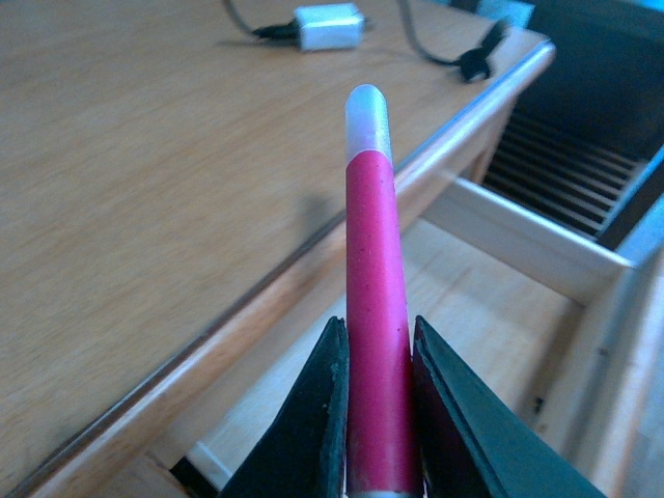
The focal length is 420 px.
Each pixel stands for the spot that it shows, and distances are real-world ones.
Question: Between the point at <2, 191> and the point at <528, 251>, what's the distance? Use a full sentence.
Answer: The 3D distance between the point at <2, 191> and the point at <528, 251> comes to 0.421 metres.

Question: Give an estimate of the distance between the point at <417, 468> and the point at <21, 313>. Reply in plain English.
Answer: Straight-line distance, the point at <417, 468> to the point at <21, 313>: 0.163 metres.

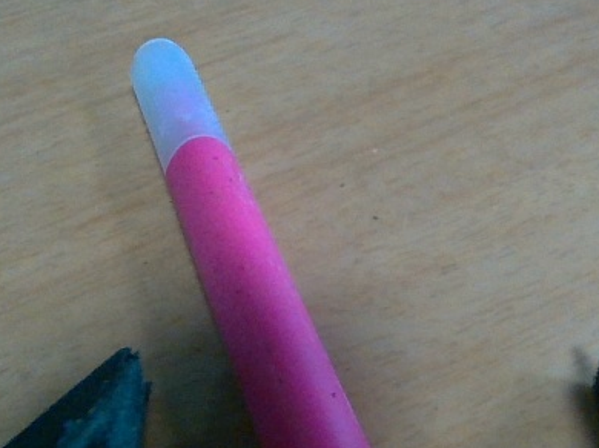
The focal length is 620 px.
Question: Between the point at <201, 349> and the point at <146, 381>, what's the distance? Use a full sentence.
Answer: The 3D distance between the point at <201, 349> and the point at <146, 381> comes to 0.011 metres.

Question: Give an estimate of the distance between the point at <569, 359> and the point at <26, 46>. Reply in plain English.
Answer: Straight-line distance, the point at <569, 359> to the point at <26, 46>: 0.160 metres.

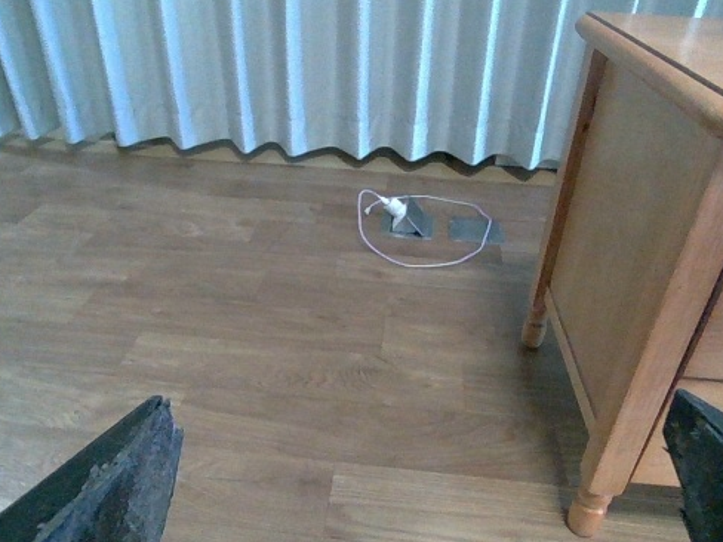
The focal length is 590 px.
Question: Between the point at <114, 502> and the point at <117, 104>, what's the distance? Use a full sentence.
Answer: The 3D distance between the point at <114, 502> and the point at <117, 104> comes to 1.777 metres.

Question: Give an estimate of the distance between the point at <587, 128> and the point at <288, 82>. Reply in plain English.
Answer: Straight-line distance, the point at <587, 128> to the point at <288, 82>: 1.018 metres.

